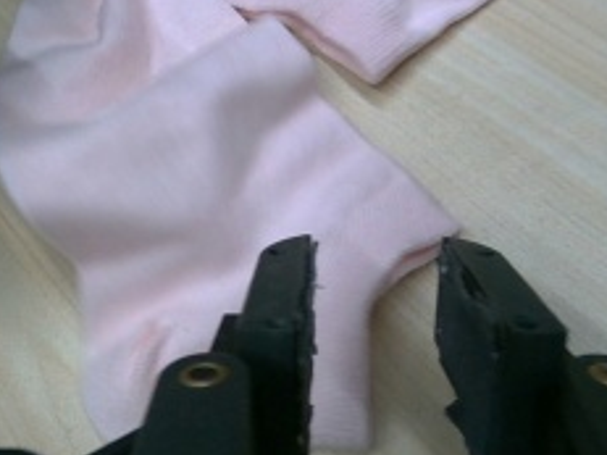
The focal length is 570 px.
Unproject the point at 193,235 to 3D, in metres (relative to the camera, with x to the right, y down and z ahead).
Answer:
(-0.028, 0.002, 0.147)

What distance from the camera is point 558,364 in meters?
0.07

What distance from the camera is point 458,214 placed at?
14.1 centimetres

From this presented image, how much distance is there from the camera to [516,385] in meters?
0.07

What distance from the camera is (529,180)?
13.9 centimetres

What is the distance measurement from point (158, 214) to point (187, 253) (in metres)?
0.01

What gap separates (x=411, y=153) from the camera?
5.90 inches

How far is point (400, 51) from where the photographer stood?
0.16m

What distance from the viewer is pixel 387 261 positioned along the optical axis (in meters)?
0.13

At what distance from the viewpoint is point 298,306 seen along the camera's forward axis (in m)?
0.08

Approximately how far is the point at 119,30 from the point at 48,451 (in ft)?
0.40

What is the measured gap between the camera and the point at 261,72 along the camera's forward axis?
0.520 ft

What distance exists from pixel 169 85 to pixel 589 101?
0.11 metres

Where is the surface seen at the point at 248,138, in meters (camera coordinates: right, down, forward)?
(-0.015, -0.024, 0.156)

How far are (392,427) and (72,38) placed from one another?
0.15m

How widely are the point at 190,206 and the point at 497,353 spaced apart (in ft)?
0.32

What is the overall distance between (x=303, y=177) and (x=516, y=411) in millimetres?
92

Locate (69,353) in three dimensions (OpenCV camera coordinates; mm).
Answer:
(-62, 34, 153)

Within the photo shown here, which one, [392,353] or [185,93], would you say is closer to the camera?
[392,353]

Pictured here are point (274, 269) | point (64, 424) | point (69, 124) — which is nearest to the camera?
point (274, 269)

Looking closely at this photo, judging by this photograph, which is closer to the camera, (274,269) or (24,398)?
(274,269)

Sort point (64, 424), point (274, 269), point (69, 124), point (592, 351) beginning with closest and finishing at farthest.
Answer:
point (274, 269) < point (592, 351) < point (64, 424) < point (69, 124)
